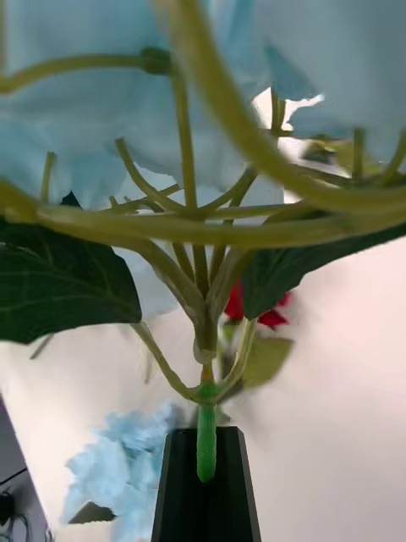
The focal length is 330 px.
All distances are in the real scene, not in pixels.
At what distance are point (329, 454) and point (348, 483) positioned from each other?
0.024 m

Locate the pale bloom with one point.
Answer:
(102, 109)

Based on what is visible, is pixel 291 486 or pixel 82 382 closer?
pixel 291 486

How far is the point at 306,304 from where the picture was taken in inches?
12.91

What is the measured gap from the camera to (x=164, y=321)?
430 mm

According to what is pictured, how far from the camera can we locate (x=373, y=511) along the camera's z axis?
26.1 centimetres

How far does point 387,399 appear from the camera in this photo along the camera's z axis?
27.2 cm

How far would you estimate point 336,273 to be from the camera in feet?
1.043

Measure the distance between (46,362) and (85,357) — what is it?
10.6cm

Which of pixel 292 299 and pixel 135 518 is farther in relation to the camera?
pixel 135 518

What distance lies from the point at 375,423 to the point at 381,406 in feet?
0.050

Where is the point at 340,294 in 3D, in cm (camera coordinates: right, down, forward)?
(13.3, 2.1, 31.2)

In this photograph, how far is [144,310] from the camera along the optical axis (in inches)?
17.83

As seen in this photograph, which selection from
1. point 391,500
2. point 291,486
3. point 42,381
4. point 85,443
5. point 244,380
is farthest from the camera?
point 42,381

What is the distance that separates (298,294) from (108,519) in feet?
1.189

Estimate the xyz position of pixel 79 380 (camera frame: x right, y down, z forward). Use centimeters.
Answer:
(-18.2, 16.5, 50.4)

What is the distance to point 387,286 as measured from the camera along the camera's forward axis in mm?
289

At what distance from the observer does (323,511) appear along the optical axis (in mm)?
281
